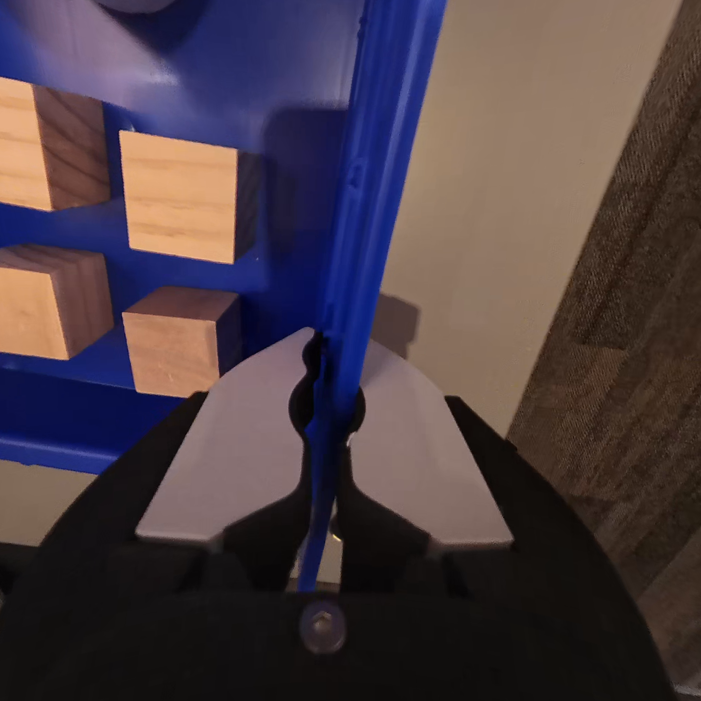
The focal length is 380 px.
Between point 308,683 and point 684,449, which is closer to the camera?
point 308,683

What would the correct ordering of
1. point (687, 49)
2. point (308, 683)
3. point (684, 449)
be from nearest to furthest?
point (308, 683)
point (687, 49)
point (684, 449)

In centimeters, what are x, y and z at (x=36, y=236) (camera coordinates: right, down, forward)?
(-14.7, -5.3, 17.0)

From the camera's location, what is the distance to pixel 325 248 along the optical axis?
0.173 meters

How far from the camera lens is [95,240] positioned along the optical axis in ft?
0.563

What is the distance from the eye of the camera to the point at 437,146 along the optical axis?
162 millimetres

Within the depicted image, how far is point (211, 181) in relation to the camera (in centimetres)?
12.8

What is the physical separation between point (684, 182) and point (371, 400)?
3.566 ft

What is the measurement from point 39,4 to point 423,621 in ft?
0.721

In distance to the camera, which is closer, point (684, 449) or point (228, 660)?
point (228, 660)

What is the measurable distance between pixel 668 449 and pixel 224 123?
4.733ft

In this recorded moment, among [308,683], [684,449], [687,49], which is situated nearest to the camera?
[308,683]

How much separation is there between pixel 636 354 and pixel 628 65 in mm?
1083

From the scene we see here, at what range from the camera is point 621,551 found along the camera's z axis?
4.465 ft

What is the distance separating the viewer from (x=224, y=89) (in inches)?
5.83

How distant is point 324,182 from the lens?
0.532ft

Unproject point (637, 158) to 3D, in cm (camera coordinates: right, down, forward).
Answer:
(58.1, -39.3, 83.9)

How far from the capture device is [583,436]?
1147 mm

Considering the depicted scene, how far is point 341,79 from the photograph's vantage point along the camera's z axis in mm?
148

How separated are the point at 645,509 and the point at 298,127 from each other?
1.580 m

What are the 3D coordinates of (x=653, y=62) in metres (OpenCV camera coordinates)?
(0.109, -0.105, 0.151)

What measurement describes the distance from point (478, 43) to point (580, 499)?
142.4cm

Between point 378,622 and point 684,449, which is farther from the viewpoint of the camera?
point 684,449
